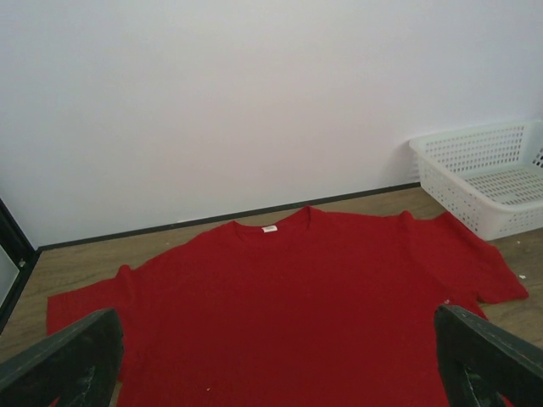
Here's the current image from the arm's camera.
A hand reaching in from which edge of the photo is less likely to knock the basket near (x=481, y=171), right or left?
left
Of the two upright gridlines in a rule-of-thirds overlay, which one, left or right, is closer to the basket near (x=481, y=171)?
right
